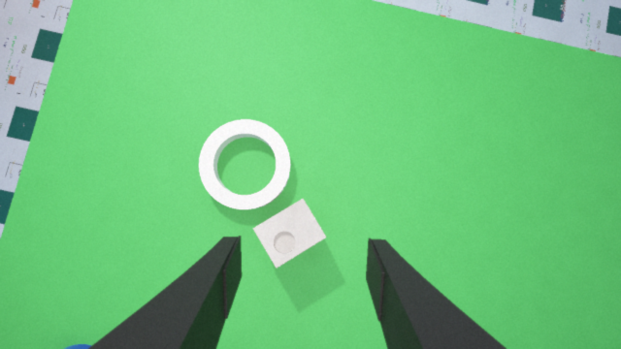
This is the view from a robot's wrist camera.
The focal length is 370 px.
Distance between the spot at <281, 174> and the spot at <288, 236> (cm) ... 8.0 cm
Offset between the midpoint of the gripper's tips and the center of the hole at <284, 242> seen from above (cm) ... 2.2 cm
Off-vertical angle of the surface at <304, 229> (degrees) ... 90 degrees
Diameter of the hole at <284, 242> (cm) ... 2.4 cm
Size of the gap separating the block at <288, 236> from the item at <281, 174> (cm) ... 1.8 cm
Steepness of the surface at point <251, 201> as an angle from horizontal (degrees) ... 0 degrees
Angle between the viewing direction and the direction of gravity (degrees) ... 6 degrees
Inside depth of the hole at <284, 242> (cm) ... 0.5 cm
